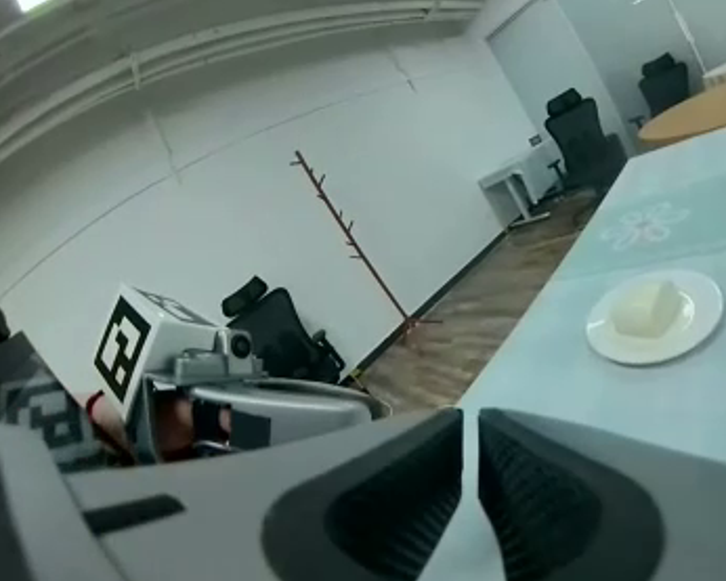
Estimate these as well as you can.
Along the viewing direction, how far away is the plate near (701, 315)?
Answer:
19 cm
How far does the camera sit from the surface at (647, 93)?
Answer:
172 cm
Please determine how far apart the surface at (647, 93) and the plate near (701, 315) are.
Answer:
317 cm
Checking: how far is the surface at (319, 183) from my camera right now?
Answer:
225 cm
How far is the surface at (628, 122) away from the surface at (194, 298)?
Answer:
441 cm
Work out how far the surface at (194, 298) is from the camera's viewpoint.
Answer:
240 cm
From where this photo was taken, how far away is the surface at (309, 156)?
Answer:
267 cm
